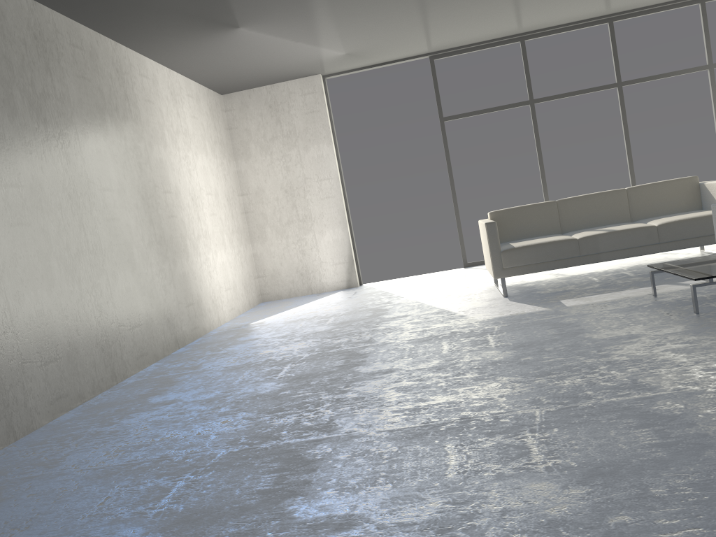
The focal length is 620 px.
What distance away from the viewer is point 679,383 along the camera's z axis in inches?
89.2

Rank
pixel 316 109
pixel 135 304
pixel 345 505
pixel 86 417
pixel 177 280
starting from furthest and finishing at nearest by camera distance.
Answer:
1. pixel 316 109
2. pixel 177 280
3. pixel 135 304
4. pixel 86 417
5. pixel 345 505

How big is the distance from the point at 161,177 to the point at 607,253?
3.67 meters

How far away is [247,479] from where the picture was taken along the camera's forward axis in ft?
6.87

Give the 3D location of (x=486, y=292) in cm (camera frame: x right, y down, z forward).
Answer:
(107, 20, 518)

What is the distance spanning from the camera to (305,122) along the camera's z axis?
7.20 meters

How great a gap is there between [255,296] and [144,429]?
440 cm

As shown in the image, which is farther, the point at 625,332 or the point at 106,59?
the point at 106,59

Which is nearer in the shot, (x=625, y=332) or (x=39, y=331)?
(x=625, y=332)

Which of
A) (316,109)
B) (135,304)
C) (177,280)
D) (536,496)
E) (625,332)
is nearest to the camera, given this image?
(536,496)

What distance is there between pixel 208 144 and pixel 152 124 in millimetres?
1292

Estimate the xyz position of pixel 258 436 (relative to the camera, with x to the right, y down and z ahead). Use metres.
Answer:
(-0.40, 0.68, 2.52)

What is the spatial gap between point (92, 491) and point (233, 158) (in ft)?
18.1

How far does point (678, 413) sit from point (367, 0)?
4076mm

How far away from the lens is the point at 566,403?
2.27 meters

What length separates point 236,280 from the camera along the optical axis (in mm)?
6738

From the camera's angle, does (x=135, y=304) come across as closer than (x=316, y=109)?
Yes

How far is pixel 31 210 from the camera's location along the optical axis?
3.53 metres

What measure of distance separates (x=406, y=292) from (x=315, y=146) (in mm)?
2236

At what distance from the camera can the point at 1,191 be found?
3.31 metres

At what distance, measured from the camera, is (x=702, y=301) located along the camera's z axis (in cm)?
348

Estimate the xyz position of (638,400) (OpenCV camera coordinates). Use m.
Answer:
(0.98, 0.46, 2.17)

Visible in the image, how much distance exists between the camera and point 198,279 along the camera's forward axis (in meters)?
5.71
